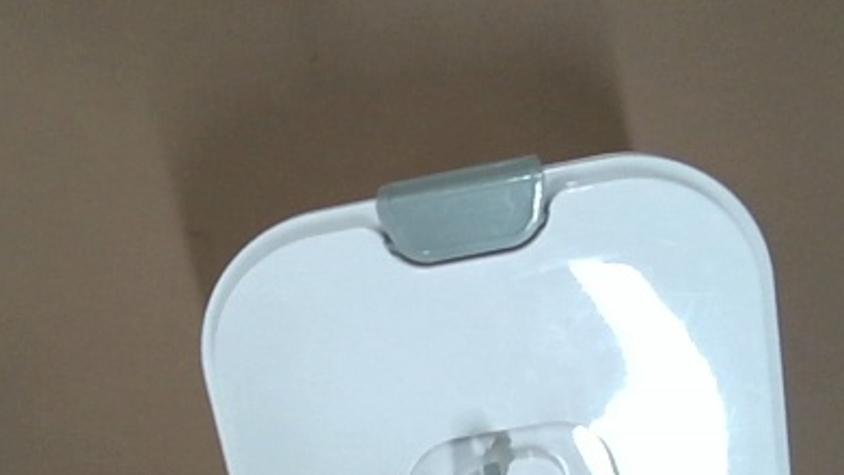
Of the grey clip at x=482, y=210 and the lid, the smaller one in real life is the grey clip.
Looking at the image, the grey clip is positioned relative to the lid in this vertical direction: up.
